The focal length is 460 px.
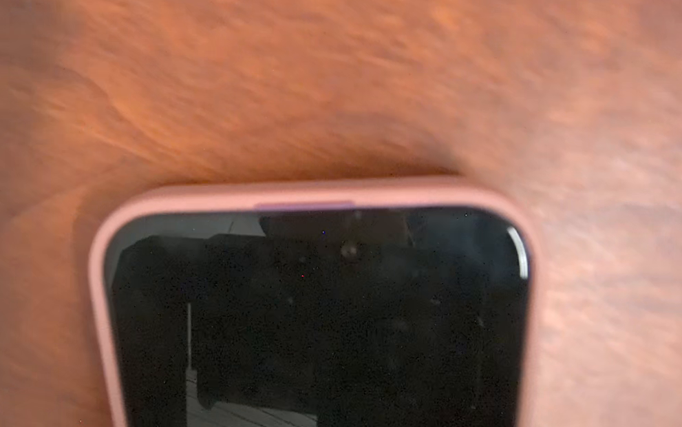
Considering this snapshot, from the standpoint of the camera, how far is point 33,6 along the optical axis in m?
0.077

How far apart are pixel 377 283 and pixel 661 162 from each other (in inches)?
2.08

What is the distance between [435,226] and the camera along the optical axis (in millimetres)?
80

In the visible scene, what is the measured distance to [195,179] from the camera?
0.086 metres

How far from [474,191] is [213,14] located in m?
0.052

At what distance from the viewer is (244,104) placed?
8.2 cm

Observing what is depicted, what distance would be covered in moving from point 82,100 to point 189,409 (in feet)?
0.196

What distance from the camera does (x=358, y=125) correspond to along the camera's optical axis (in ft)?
0.275

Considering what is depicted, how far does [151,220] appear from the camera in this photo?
0.262 ft

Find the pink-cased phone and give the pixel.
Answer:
(314, 401)

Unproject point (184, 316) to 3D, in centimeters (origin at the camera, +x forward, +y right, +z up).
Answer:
(8.5, -3.0, -1.8)

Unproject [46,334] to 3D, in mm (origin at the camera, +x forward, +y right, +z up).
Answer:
(93, -64, -25)

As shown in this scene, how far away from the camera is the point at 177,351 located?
0.086 meters

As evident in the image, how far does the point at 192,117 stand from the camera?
0.082 metres
